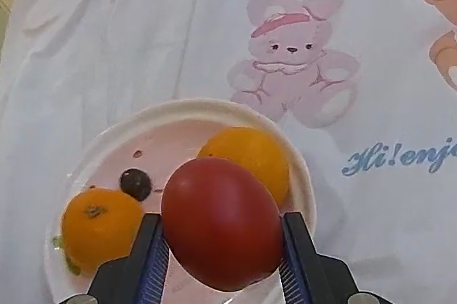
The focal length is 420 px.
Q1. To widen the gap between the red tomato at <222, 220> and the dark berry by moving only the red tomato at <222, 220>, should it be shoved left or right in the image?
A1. Right

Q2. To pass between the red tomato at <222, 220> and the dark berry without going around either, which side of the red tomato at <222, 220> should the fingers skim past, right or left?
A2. Left

